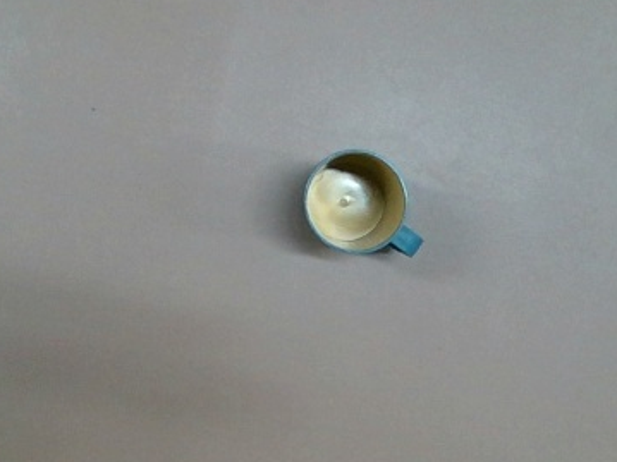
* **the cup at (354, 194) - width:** 0.093 metres
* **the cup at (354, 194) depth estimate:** 0.619 metres
